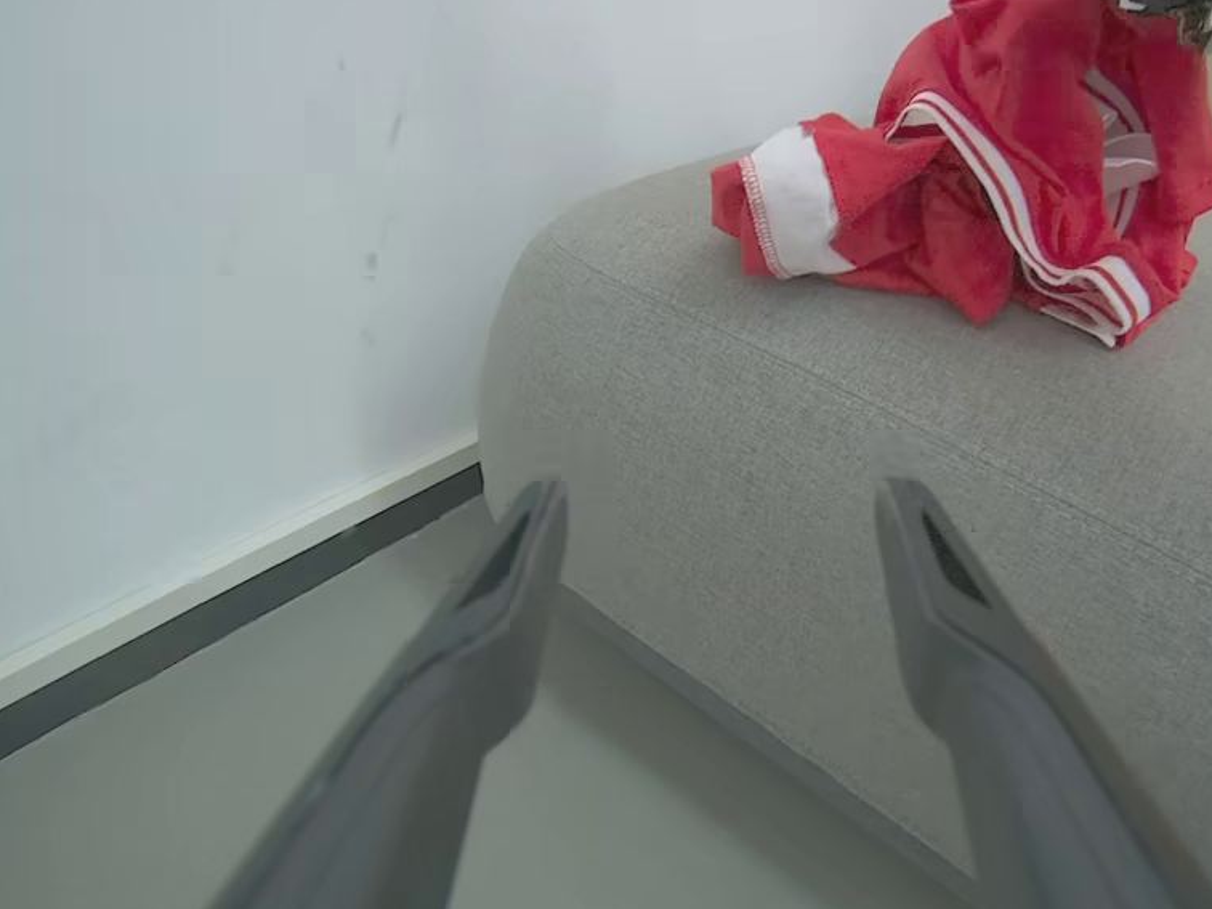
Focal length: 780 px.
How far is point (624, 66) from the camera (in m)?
0.63
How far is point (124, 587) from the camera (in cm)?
48.7
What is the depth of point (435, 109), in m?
0.52
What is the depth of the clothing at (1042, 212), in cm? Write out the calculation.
Physical span ≈ 17.5 cm
Edges: (900, 61), (1147, 324)
Span in the image = sqrt((1147 - 900)^2 + (324 - 61)^2) = 361 px
Depth = focal length * physical span / span in the image = 780 * 17.5 / 361 = 37.8 cm
